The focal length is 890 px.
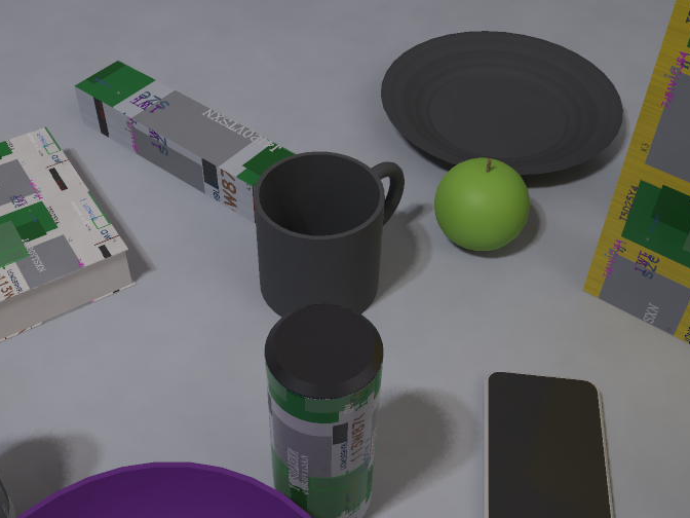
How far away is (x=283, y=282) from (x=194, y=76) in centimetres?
28.6

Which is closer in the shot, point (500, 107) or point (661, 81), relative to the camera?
point (661, 81)

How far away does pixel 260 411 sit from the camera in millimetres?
526

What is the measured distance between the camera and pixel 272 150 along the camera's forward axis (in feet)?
2.09

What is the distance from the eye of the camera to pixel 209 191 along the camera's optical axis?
65.0 cm

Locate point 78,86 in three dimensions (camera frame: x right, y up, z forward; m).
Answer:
(-0.207, 0.133, 0.685)

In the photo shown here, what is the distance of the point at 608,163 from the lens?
692 millimetres

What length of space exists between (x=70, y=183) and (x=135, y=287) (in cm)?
8.9

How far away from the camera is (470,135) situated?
2.317 ft

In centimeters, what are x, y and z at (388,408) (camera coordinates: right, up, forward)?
(2.6, -8.9, 53.0)

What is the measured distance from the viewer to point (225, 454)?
506 mm

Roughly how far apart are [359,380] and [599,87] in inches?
17.47

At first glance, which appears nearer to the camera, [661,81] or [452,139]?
[661,81]

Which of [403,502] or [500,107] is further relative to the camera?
[500,107]

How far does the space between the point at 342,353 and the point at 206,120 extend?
322 mm

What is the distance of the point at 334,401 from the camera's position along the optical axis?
380mm

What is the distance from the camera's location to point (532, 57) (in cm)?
76.5
